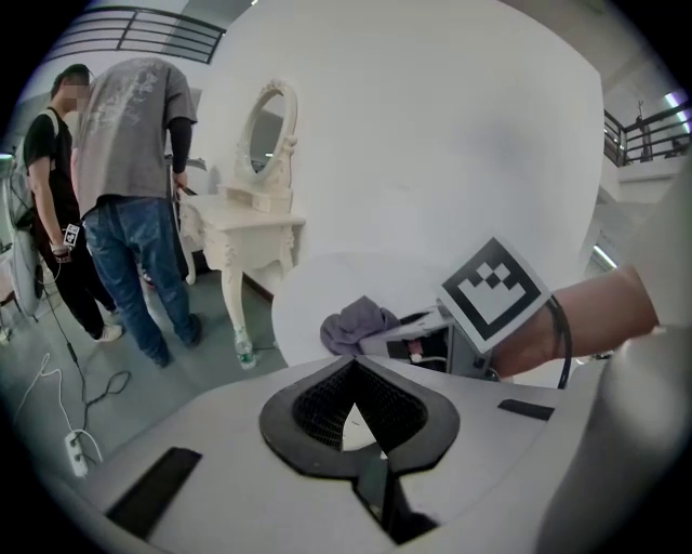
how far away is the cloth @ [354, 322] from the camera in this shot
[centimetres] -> 20.0
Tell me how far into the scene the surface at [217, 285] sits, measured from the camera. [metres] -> 1.268
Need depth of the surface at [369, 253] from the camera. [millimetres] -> 730
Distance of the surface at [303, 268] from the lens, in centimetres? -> 38.9
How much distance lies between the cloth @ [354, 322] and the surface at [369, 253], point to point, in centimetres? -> 56.1
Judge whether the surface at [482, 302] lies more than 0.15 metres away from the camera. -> No
